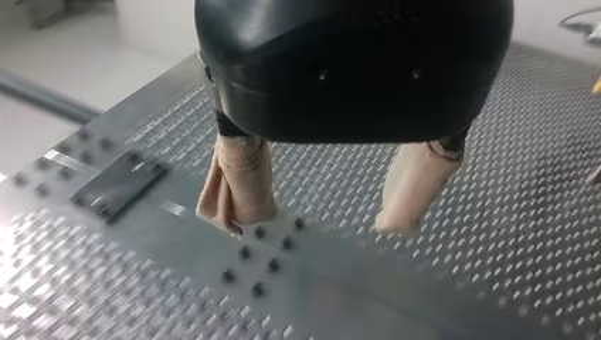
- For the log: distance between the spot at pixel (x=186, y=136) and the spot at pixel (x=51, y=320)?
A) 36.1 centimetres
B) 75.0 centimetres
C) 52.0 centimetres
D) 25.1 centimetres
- D
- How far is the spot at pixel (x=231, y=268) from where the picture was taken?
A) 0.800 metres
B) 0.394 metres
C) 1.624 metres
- B
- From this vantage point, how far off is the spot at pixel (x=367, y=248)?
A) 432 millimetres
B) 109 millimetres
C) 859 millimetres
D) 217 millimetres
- A
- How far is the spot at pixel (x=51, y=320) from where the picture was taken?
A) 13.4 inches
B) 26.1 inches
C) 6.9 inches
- A
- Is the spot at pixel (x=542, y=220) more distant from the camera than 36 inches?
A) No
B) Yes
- A
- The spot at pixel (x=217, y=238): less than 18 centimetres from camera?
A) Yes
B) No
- B
